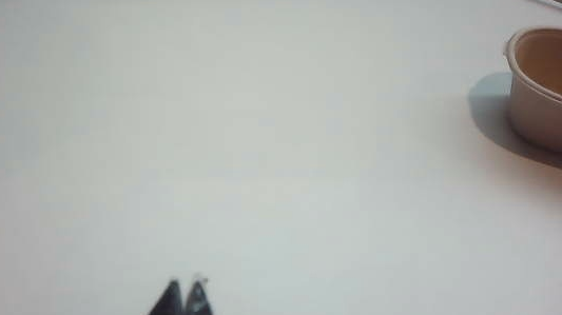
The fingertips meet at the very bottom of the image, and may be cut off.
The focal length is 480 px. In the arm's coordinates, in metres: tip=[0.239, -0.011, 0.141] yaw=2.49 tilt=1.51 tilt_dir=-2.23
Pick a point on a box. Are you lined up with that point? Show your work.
Box: at (538, 87)
Spot straight below the gripper: below the picture
Gap right in the picture ≈ 0.193 m
Gap up in the picture ≈ 0.194 m
Picture right, in the arm's axes = (cos(yaw), sin(yaw)) = (cos(2.49), sin(2.49)) = (-0.795, 0.606)
Picture up, in the arm's axes = (-sin(yaw), cos(yaw)) = (-0.606, -0.795)
Move = gap right × picture right + gap up × picture up = 0.193 × (-0.795, 0.606) + 0.194 × (-0.606, -0.795) = (-0.271, -0.037) m
Target = tip + move = (0.239, -0.011) + (-0.271, -0.037) = (-0.032, -0.048) m
Distance to move = √((-0.271)² + (-0.037)²) = 0.274 m
Lined up (within 0.02 m)? 0.274 ≥ 0.02, so no
